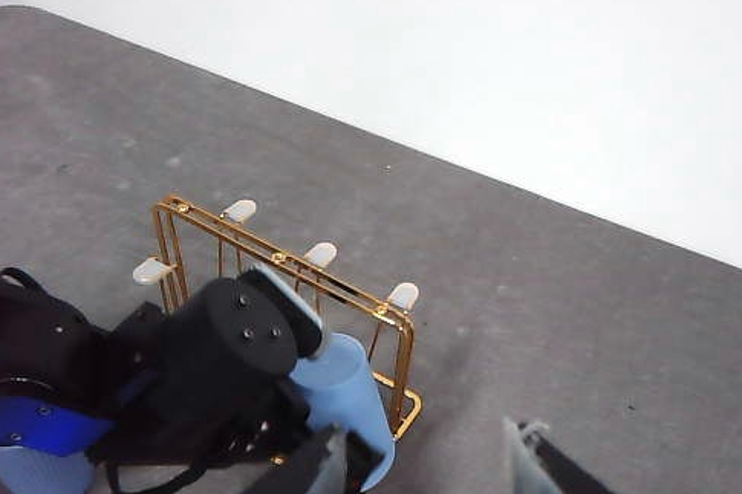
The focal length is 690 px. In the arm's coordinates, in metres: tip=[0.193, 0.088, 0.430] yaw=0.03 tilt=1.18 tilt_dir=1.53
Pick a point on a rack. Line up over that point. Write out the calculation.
Rack: pixel (280, 259)
Where the gripper would land: below the image
Offset right in the image ≈ -0.074 m
Offset up in the image ≈ 0.305 m
Image right, in the arm's axes = (cos(yaw), sin(yaw)) = (cos(0.03), sin(0.03)) = (1.000, 0.030)
Image up, in the arm's axes = (-sin(yaw), cos(yaw)) = (-0.030, 1.000)
Move = offset right × image right + offset up × image up = -0.074 × (1.000, 0.030) + 0.305 × (-0.030, 1.000) = (-0.083, 0.303) m
Goal = tip + move = (0.193, 0.088) + (-0.083, 0.303) = (0.110, 0.391) m
Distance to move = √((-0.083)² + 0.303²) = 0.314 m
Lined up before moving (within 0.02 m)? 0.314 ≥ 0.02, so no
